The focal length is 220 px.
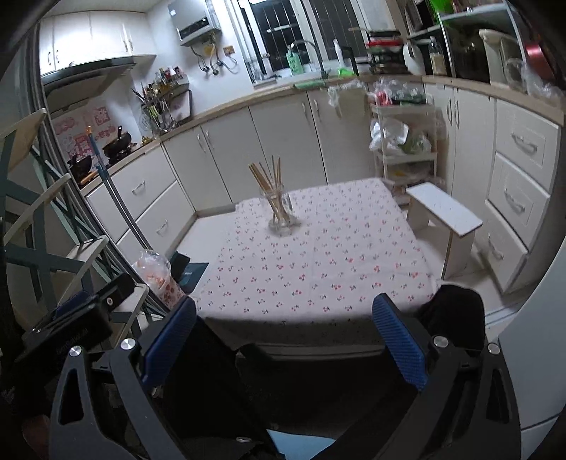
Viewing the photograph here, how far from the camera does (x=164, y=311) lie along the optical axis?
2.333 ft

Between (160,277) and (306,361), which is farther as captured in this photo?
(160,277)

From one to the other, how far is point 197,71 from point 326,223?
6.198 ft

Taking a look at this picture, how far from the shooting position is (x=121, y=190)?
40.03 inches

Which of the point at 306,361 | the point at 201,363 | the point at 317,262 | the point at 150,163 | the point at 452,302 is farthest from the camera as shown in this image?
the point at 150,163

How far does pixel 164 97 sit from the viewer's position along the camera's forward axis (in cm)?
144.9

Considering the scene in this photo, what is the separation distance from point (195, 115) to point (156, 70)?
686 mm

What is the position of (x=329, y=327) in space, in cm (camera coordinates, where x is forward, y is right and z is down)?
(37.4, 8.3, 16.7)

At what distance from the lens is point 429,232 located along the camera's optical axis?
3.295 ft

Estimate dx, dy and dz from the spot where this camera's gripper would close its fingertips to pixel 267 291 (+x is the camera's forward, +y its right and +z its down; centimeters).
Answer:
(32.5, -3.9, 7.8)

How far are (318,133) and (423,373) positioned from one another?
1.378 metres

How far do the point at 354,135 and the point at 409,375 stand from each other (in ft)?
4.490

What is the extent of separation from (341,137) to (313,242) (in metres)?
0.970

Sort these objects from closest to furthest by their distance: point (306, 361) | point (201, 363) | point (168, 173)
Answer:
point (201, 363), point (306, 361), point (168, 173)

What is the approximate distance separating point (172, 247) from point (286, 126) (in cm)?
115.6

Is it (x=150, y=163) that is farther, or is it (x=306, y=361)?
(x=150, y=163)

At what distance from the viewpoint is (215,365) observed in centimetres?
36.4

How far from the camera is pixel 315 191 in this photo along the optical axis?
2.418 ft

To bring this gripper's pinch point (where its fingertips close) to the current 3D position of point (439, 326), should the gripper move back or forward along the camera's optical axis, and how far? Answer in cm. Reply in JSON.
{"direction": "forward", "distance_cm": 14.6}

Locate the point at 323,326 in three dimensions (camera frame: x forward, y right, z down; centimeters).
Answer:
(37.5, 7.1, 16.3)

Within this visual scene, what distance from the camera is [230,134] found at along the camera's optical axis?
1.311m

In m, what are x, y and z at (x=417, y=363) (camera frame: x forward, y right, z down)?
(0.063, 0.052, 0.049)

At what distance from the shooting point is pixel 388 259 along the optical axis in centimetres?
42.7

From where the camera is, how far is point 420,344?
67mm

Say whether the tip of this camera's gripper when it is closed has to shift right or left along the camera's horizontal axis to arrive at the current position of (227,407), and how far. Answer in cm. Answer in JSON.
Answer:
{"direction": "left", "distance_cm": 10.4}

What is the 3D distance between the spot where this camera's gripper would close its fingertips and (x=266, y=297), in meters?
0.327

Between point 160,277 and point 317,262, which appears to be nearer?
point 317,262
